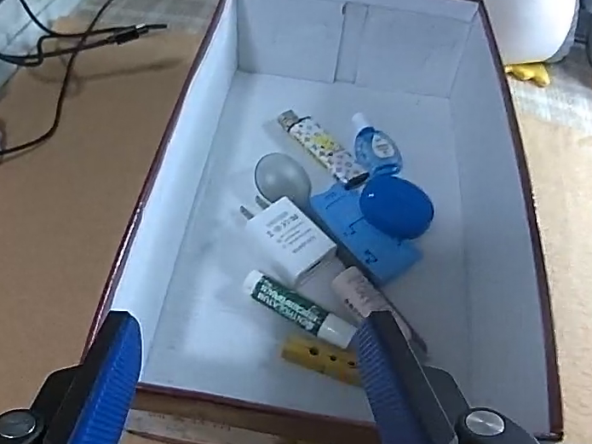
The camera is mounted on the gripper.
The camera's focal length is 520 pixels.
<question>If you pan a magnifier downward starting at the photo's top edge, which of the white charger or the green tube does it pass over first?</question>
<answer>the white charger</answer>
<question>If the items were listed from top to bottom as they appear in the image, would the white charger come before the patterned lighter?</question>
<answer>no</answer>
